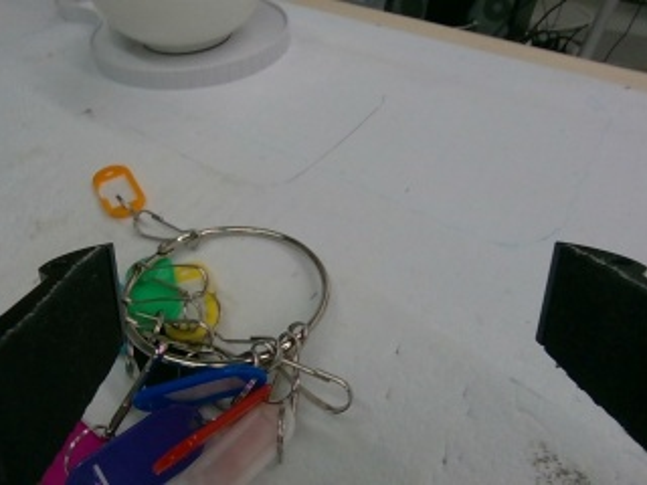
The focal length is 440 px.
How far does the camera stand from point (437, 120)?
29.4 cm

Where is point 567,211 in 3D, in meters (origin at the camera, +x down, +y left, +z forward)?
(-0.016, -0.124, 0.237)

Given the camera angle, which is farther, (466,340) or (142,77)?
(142,77)

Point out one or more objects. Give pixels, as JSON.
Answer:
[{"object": "key ring", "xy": [245, 294]}]

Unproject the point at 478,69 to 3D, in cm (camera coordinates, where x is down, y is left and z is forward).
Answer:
(-13.1, -11.6, 34.2)

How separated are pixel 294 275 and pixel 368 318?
0.128ft

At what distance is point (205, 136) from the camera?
10.89 inches

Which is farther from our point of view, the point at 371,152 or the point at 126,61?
the point at 126,61

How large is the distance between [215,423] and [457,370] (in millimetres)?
95

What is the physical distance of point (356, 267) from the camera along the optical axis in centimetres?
20.7

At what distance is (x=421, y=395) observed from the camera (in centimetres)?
16.7

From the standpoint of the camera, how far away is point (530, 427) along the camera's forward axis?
0.161 m

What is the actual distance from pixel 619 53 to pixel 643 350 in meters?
2.206

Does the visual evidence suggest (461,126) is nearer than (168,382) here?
No

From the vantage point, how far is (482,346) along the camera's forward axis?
0.598 ft

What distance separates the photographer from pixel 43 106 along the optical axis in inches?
11.77

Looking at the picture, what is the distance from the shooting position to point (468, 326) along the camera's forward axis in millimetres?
188

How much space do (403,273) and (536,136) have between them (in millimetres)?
146
